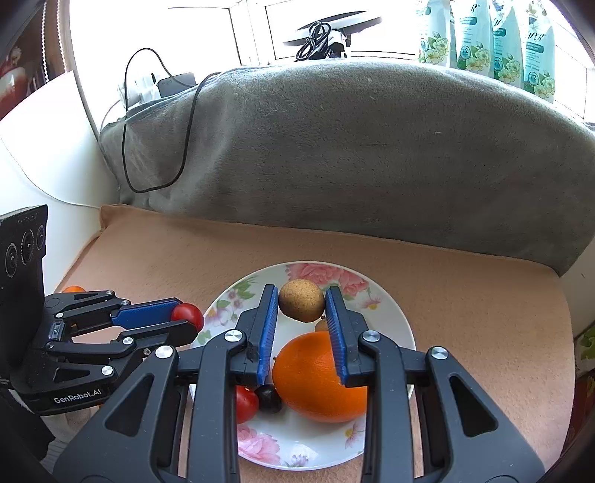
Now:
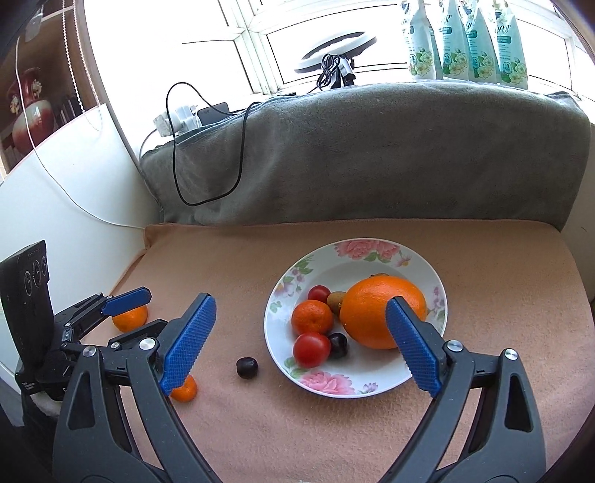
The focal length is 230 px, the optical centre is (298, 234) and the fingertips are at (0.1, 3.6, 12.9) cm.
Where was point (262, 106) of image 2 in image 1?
[218, 78]
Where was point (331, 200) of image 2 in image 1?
[291, 206]
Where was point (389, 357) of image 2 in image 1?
[328, 429]
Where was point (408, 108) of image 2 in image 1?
[412, 96]
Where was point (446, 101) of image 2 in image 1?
[467, 98]
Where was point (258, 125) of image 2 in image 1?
[210, 101]
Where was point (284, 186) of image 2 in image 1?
[233, 181]
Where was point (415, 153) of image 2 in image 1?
[412, 160]
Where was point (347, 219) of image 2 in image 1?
[312, 229]
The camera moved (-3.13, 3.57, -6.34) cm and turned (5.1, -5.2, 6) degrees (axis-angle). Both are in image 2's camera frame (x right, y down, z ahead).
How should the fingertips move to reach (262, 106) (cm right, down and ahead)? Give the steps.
In image 1: (218, 78)
Lens distortion: too large to triangulate
Depth ≈ 26.9 cm
Right of the camera ≈ -4.8 cm
Down from the camera ≈ -17.0 cm
From the fingertips = (right, down, depth) − fingertips = (-4.8, -17.0, 26.9) − (0.1, 3.6, 12.9) = (-4.9, -20.6, 14.0) cm
Between the fingers? no
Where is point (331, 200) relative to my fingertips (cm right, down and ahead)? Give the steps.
In image 1: (291, 206)
Lens distortion: small
Corrected for the turn = (291, 206) rotated by (-5.1, 5.2, -6) degrees = (310, 226)
Parallax in y = 226 − 200 = 26 px
Pixels from centre = 226 − 234 = -8 px
Depth = (focal length × move down − pixels from centre × move ahead) / parallax = (230 × 3.57 − (-8) × (-6.34)) / 26 = (821.1 − 50.72) / 26 = 770.38 / 26 = 29.6 cm
Right of the camera = (x − centre x) × depth / focal length = (331 − 298) × 29.6 / 230 = 4.2 cm
Down from the camera = (y − centre y) × depth / focal length = (200 − 234) × 29.6 / 230 = -4.4 cm
From the fingertips = (right, down, depth) − fingertips = (4.2, -4.4, 29.6) − (0.1, 3.6, 12.9) = (4.1, -8.0, 16.7) cm
Between the fingers? no
